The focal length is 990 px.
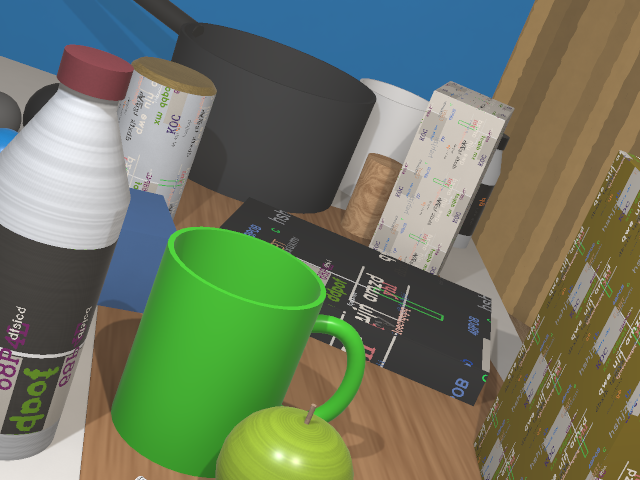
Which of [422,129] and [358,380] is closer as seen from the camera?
[358,380]

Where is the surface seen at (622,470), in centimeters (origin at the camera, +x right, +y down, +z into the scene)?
(14.0, 10.6, 45.6)

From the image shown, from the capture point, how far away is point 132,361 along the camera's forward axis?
507mm

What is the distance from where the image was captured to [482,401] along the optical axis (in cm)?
70.4

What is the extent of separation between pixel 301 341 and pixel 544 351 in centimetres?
16.0

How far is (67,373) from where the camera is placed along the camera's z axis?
1.516 ft

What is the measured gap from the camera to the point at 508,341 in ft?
2.73

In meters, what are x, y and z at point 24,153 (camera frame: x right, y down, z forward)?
(-0.125, -0.036, 0.417)

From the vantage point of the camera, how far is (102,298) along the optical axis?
0.63 meters

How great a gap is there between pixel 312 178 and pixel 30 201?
1.706 feet

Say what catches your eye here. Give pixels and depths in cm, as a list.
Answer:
- pot (269, 118): 87.4 cm
- box (441, 176): 82.7 cm

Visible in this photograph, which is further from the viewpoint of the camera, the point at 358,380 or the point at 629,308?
the point at 358,380

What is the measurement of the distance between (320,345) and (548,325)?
0.572 ft

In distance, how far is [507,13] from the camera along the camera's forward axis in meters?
1.18

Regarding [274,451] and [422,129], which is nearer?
[274,451]

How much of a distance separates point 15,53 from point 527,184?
8.217ft

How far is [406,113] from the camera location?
3.284 feet

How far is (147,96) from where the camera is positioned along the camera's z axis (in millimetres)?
711
